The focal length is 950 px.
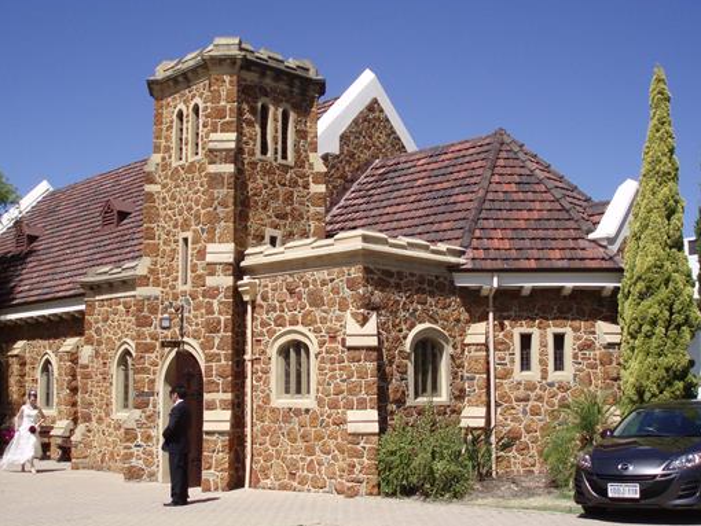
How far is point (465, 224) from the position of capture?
1949cm

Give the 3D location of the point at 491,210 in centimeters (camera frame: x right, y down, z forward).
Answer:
(293, -109, 1976)

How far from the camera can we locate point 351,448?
1602cm

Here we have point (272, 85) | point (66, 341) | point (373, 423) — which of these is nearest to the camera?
point (373, 423)

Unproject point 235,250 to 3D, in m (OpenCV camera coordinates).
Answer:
(-2.19, -0.24, 18.11)

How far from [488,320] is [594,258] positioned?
7.96 ft

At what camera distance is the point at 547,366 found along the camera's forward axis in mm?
18560

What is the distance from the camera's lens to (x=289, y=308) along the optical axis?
17430mm

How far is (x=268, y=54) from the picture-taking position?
1902cm

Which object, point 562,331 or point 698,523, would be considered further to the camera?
point 562,331

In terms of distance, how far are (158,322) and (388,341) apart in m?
5.09

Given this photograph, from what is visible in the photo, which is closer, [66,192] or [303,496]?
[303,496]

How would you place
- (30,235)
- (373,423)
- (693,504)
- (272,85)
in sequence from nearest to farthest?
(693,504)
(373,423)
(272,85)
(30,235)

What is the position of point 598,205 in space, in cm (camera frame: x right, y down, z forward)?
(531, -124, 2034)

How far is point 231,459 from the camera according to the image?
17482 mm

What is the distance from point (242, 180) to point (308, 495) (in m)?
6.15

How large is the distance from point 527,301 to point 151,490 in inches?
318

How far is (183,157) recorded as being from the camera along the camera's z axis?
19.3m

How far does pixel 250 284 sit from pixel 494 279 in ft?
15.3

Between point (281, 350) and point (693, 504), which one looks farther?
point (281, 350)

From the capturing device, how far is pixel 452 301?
1835 cm

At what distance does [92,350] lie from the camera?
2257cm

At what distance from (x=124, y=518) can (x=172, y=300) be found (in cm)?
587
